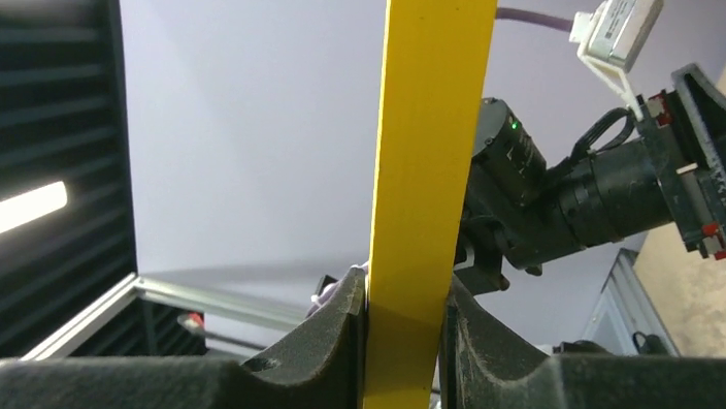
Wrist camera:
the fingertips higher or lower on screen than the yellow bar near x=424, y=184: lower
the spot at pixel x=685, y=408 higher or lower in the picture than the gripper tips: lower
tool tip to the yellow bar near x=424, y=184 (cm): 6
